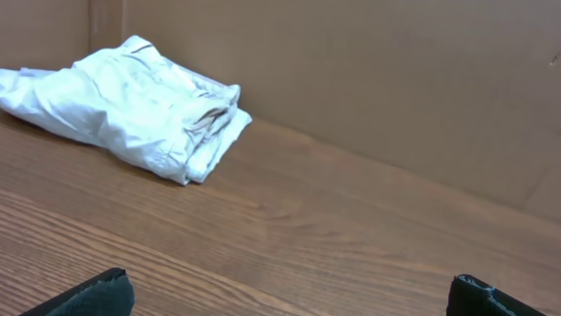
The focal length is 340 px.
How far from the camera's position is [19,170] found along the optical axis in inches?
14.04

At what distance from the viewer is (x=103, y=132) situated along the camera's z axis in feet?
1.323

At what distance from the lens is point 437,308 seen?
33.4 centimetres

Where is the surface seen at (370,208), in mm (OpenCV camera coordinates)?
(127, 71, 468)

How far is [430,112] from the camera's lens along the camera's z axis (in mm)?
564

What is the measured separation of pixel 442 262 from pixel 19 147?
51.9cm

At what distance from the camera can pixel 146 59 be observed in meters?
0.573

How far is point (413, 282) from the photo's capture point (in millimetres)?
359

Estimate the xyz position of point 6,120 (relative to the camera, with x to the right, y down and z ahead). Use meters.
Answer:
(-0.345, -0.047, 0.432)

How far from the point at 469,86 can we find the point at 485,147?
0.113m

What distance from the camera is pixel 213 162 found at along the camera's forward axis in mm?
453

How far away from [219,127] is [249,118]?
0.117 metres

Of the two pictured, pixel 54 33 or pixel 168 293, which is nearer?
pixel 168 293

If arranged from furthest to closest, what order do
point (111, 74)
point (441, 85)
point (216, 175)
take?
point (441, 85) → point (111, 74) → point (216, 175)

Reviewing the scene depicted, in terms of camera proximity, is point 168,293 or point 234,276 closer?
point 168,293

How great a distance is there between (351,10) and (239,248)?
16.15 inches

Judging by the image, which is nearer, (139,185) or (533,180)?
(139,185)

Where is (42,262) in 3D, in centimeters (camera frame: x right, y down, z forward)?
(-19.0, 8.4, 27.0)

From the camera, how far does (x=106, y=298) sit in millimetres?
84

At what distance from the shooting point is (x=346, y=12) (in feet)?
1.765

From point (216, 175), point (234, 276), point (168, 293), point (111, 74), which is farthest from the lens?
point (111, 74)

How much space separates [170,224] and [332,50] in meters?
0.390

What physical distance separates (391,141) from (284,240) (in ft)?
1.083
